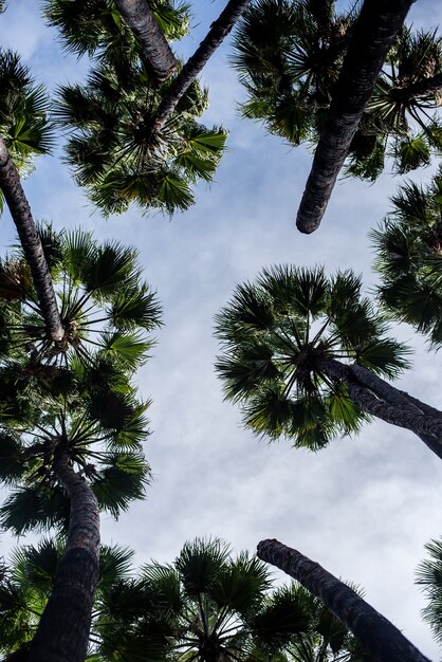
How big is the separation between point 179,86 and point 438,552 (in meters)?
7.29

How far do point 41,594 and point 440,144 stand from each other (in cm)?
984

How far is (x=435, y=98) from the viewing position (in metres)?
8.30

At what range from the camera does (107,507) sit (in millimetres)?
9648

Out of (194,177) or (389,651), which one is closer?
(389,651)

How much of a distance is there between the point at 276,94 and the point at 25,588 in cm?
831

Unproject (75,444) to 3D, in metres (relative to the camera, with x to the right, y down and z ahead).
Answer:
(-2.37, 1.85, 9.37)

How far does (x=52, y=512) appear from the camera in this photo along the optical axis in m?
9.20

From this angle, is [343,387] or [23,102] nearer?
[23,102]

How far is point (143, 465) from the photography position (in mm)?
9844

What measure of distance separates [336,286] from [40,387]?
17.7 ft

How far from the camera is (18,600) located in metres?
7.63

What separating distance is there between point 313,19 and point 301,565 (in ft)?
25.0

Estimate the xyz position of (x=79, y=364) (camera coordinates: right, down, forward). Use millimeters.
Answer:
(-2526, 596, 10289)

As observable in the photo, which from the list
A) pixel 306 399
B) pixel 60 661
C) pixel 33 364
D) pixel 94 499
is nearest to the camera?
pixel 60 661

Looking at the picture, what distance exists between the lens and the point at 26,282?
886cm

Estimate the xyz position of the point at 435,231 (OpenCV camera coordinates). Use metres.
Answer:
(3.45, -1.61, 9.26)

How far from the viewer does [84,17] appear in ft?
28.9

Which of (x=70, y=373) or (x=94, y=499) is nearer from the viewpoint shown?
(x=94, y=499)

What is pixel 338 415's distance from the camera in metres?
10.9

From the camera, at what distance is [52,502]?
30.2ft

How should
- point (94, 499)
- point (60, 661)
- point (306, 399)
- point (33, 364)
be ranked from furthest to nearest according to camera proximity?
point (306, 399) > point (33, 364) > point (94, 499) > point (60, 661)

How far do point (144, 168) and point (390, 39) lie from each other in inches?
249
